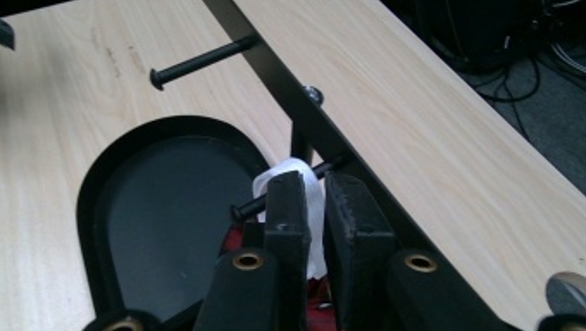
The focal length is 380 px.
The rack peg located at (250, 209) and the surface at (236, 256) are 3 cm apart.
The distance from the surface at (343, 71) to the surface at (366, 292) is 37 cm.
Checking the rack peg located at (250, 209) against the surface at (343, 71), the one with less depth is the rack peg located at (250, 209).
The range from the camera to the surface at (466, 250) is 31 cm.
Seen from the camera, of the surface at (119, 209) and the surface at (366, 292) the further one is the surface at (119, 209).
